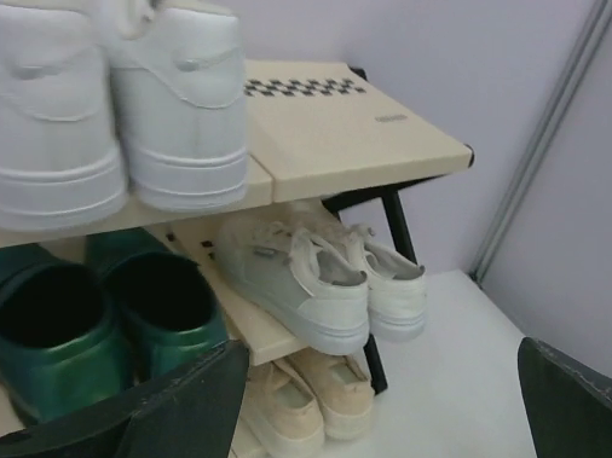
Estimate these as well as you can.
- the glossy green heeled shoes at x=57, y=369 left/right of gripper: left
- the glossy green heeled shoes at x=57, y=369 distance along gripper axis (m): 0.08
